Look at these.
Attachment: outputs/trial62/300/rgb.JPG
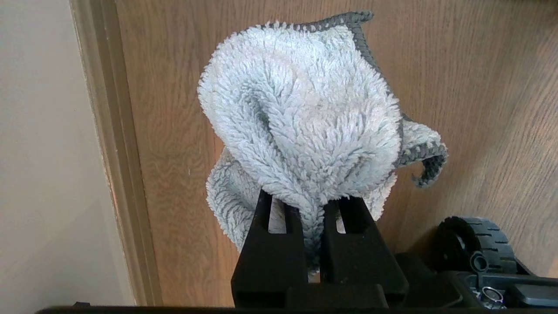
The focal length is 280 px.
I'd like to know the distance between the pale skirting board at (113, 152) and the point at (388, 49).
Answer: 44.7 centimeters
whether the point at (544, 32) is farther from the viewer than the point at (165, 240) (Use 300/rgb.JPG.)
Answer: no
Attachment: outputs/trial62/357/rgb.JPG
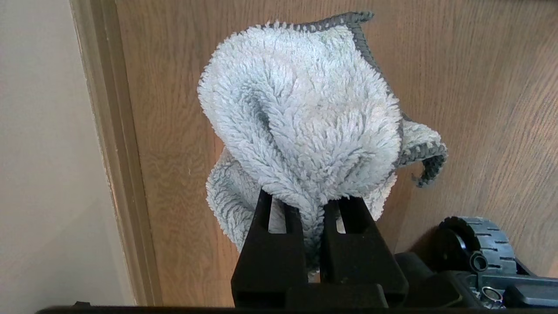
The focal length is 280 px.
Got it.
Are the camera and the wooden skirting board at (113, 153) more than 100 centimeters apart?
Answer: no
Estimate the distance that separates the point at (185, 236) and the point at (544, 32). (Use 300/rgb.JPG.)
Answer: 69.2 centimeters
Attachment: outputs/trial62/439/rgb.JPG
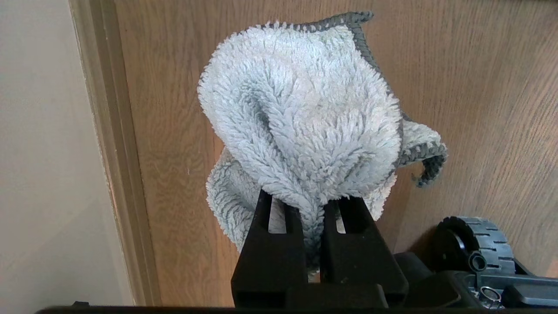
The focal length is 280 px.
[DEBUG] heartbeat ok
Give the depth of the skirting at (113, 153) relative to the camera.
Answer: 43.6 centimeters
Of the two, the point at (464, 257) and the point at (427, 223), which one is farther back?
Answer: the point at (427, 223)
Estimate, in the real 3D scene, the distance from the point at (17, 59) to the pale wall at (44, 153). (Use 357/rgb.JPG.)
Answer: 10.0 centimeters
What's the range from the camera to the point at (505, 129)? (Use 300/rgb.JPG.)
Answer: 47.6 centimeters
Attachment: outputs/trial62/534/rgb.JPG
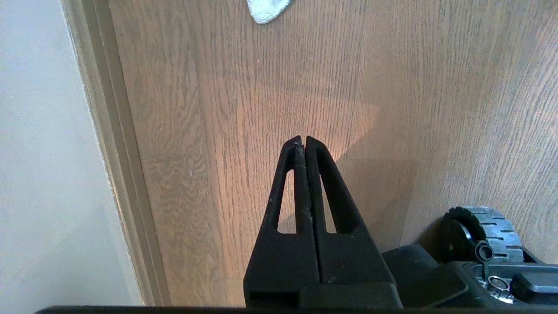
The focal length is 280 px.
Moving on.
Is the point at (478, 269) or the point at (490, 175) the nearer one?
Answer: the point at (478, 269)
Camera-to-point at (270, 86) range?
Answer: 45.7 centimeters
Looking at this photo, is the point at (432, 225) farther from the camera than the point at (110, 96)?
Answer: yes
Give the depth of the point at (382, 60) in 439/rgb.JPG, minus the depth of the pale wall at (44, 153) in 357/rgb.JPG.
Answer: 11.6 centimeters
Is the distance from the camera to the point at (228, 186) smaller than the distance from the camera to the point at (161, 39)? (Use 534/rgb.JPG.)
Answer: no
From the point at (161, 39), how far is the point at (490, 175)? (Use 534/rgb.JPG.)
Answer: 60.7 centimeters
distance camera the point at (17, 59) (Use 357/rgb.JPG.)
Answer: 27.9 centimeters
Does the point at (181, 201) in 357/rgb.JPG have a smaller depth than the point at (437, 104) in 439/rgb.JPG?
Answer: no
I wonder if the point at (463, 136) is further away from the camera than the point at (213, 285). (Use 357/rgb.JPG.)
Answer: no
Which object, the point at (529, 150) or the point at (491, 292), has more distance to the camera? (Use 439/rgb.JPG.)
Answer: the point at (529, 150)
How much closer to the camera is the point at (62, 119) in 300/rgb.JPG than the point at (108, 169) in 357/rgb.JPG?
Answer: 9.3 centimeters
